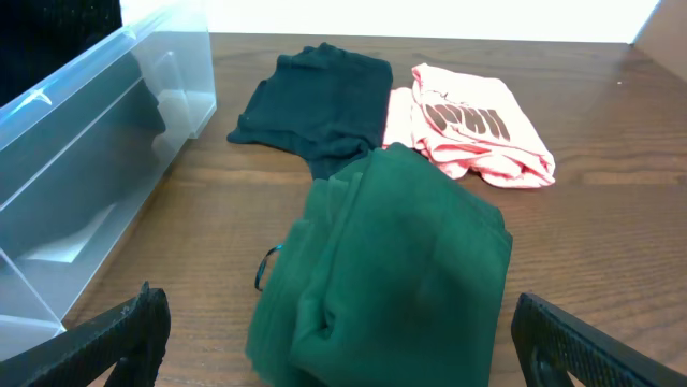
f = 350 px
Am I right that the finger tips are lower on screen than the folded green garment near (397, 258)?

Yes.

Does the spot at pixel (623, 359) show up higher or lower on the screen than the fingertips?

The spot at pixel (623, 359) is lower in the picture.

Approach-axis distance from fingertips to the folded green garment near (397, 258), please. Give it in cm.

8.3 centimetres along the approach axis.

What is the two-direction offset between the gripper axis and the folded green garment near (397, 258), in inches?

Move 1.2 inches to the right and 1.5 inches down.

